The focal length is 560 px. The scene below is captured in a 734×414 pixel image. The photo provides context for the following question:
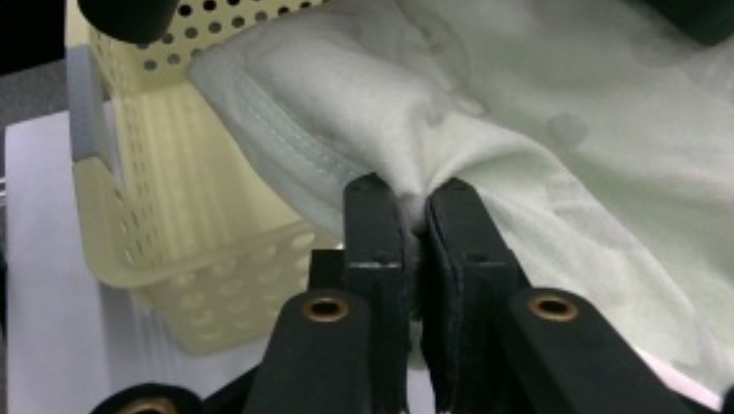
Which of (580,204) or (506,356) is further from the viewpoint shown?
(580,204)

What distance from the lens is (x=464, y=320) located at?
0.077 meters

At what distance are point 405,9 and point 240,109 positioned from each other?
0.156ft

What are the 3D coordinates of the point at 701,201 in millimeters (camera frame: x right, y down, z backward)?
(59, -1, -99)

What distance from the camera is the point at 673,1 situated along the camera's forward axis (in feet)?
0.323

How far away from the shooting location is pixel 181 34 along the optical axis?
1.118 feet

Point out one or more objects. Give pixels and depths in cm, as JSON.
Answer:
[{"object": "cloth", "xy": [634, 132], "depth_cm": 10.5}, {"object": "basket", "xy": [197, 209], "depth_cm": 30.3}]

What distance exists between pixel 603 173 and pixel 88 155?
0.189 meters

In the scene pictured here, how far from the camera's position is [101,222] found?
197 mm

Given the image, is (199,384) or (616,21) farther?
(199,384)

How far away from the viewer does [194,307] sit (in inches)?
8.33

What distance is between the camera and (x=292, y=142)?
0.383 ft

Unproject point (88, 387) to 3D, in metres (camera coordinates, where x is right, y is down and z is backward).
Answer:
(-0.122, 0.079, -0.246)

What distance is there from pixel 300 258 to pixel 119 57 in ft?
0.647

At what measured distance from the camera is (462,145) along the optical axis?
0.364 ft

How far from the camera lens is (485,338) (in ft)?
0.256

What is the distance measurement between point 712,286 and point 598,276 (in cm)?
2.0

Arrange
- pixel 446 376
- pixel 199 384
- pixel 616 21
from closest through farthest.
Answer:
1. pixel 446 376
2. pixel 616 21
3. pixel 199 384
